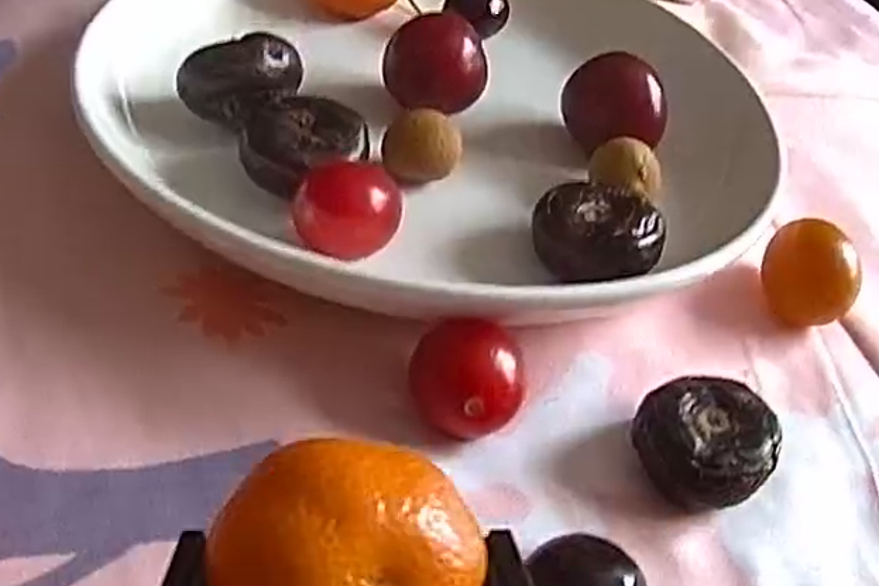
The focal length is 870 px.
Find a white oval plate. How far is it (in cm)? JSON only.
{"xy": [738, 140], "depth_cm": 29.6}
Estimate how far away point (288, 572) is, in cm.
10.1
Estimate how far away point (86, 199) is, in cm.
27.0
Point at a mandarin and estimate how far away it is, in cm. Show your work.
Position in the image: (344, 576)
Edges: (206, 580), (484, 580)
Span in the image = 484 - 206 = 278 px
Actual span ~ 3.5 cm
Distance from the camera = focal length * actual span / span in the image = 870 * 3.5 / 278 = 11.0 cm
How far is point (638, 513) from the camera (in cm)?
21.4
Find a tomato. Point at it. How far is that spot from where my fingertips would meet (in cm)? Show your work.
Where the fingertips would meet: pixel (339, 557), depth ~ 13.1 cm
Tomato: pixel (467, 377), depth ~ 21.3 cm
Ahead = object depth - fingertip depth = 21.3 - 13.1 = 8.2 cm
Right of the fingertips ~ 3.1 cm
Down from the fingertips ~ -2.3 cm
Straight-line distance = sqrt(ahead**2 + right**2 + down**2) = sqrt(8.2**2 + 3.1**2 + (-2.3)**2) = 9.1 cm
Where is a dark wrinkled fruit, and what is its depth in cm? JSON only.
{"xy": [704, 442], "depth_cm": 20.8}
